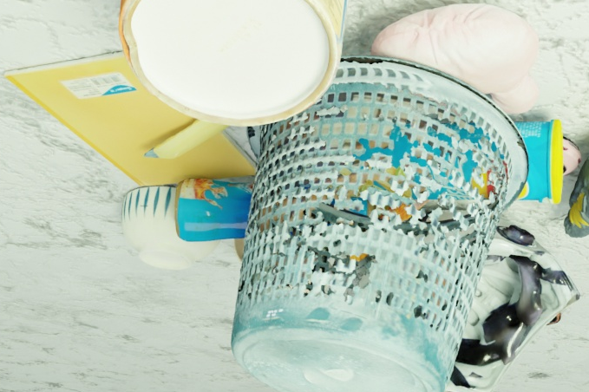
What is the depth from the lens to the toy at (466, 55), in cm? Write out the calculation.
Edges: (381, 30), (537, 98)
Real size across the line of sight ≈ 12.9 cm
Size in the image = √((537 - 381)² + (98 - 30)²) = 170 px
Focal length ≈ 800 px
Distance = focal length × real size / size in the image = 800 × 12.9 / 170 = 60.7 cm
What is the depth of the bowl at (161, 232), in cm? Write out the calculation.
Edges: (132, 189), (190, 266)
Real size across the line of sight ≈ 11.0 cm
Size in the image = √((190 - 132)² + (266 - 189)²) = 96 px
Distance = focal length × real size / size in the image = 800 × 11.0 / 96 = 91.7 cm
